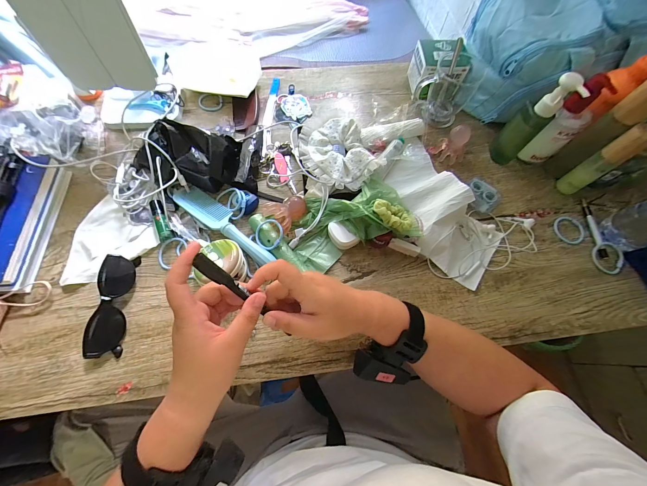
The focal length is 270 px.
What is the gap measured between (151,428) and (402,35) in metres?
1.153

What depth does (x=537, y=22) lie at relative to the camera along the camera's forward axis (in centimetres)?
40.8

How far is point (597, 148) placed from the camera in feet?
1.407

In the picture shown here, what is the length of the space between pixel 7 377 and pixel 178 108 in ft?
1.578

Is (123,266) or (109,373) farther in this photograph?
(123,266)

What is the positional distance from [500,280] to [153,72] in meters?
0.652

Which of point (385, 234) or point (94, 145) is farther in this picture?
point (94, 145)

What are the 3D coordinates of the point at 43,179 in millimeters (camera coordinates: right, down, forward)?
(-441, -100, 430)

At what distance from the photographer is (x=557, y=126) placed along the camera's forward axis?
430 millimetres

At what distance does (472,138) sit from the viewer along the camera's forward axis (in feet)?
1.773

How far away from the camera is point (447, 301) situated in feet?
1.370

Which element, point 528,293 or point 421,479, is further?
point 528,293

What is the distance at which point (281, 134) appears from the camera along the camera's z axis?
52.2cm

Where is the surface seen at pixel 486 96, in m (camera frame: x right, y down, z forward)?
(0.302, -0.271, 0.505)

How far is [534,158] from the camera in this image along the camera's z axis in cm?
48.1

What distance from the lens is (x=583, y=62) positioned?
0.392 metres

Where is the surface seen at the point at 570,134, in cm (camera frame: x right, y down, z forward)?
(40.1, -17.6, 44.3)

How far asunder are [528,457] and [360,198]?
352 millimetres

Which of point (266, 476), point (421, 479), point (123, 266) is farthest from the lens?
point (123, 266)

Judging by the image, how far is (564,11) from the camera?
415 millimetres

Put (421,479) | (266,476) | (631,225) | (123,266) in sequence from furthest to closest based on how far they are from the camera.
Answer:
(631,225) > (123,266) > (266,476) > (421,479)

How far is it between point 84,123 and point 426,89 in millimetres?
641

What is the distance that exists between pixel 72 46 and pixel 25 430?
0.619 metres
